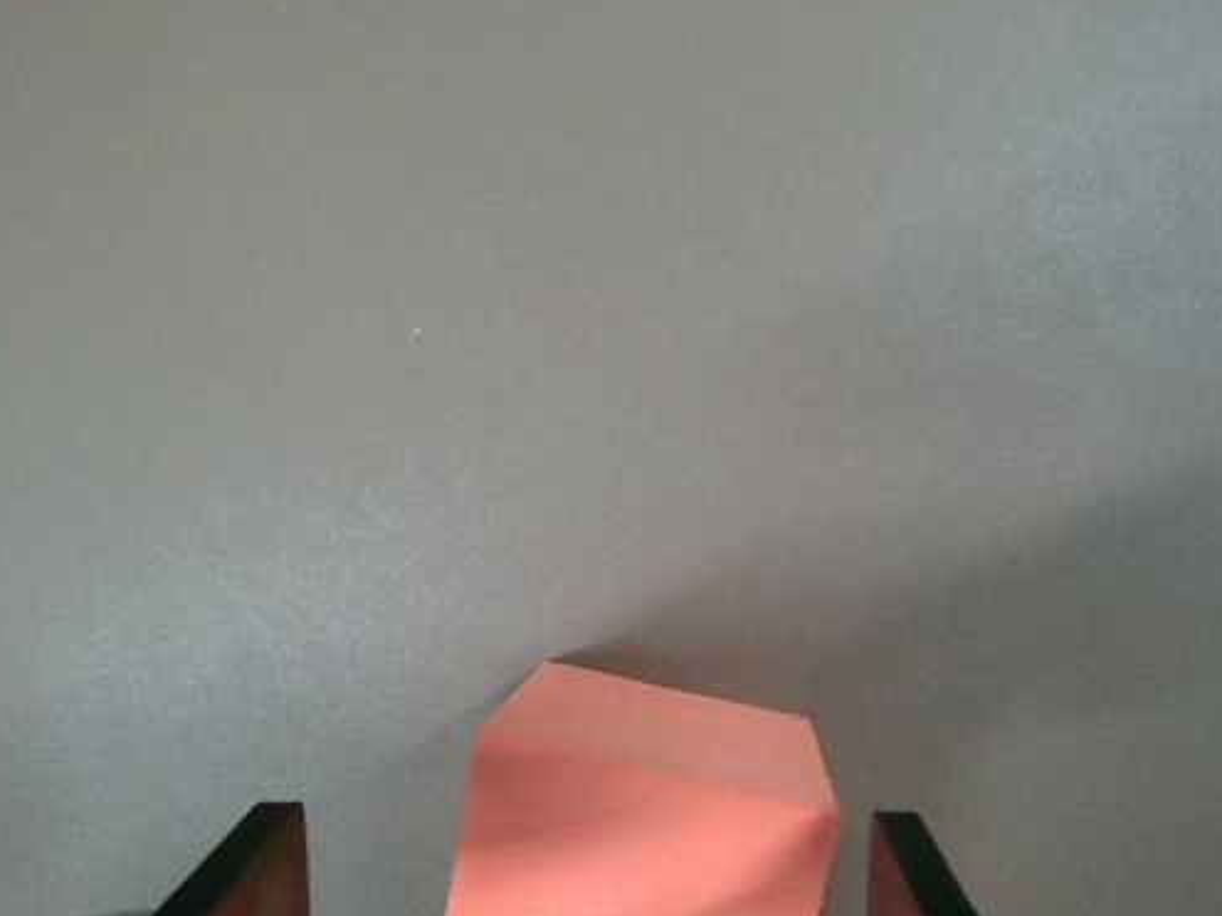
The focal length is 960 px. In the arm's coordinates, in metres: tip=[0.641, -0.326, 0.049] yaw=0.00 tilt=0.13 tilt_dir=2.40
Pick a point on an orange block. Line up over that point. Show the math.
Orange block: pixel (645, 855)
Where the gripper would land: (589, 858)
Offset right in the picture: about 0.010 m
Offset up in the picture: about 0.002 m
Picture right, in the arm's axes = (cos(yaw), sin(yaw)) = (cos(0.00), sin(0.00)) = (1.000, 0.000)
Picture up, in the arm's axes = (-sin(yaw), cos(yaw)) = (0.000, 1.000)
Move = offset right * picture right + offset up * picture up = 0.010 * (1.000, 0.000) + 0.002 * (0.000, 1.000) = (0.010, 0.002) m
Target = tip + move = (0.641, -0.326) + (0.010, 0.002) = (0.651, -0.324) m
Length of the move = sqrt(0.010^2 + 0.002^2) = 0.010 m
Already lined up (within 0.02 m)? 0.010 < 0.02, so yes
